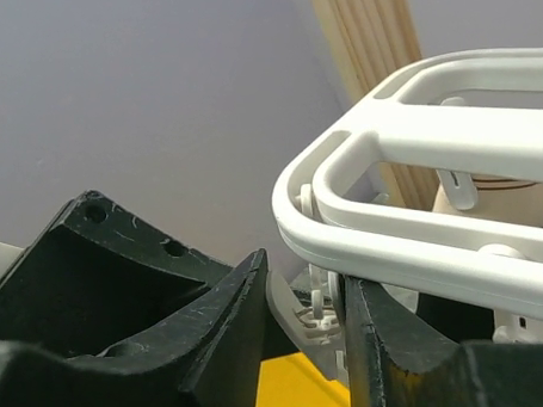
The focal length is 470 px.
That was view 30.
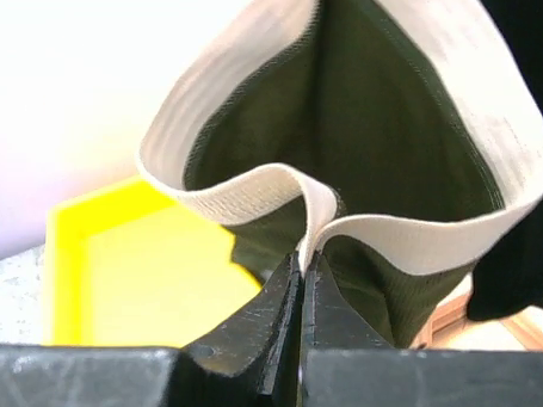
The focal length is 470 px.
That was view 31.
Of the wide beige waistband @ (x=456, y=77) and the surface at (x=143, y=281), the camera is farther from the surface at (x=143, y=281).
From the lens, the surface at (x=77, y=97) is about 0.65 m away.
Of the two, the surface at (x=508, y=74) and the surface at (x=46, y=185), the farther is the surface at (x=46, y=185).
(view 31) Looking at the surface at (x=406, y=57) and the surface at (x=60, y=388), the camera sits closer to the surface at (x=60, y=388).
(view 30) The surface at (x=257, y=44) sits 0.70 m from the camera.
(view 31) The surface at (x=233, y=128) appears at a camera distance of 0.17 m.
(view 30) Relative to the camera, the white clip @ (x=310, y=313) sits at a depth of 0.16 m.
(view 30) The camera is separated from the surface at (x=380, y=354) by 0.07 m.
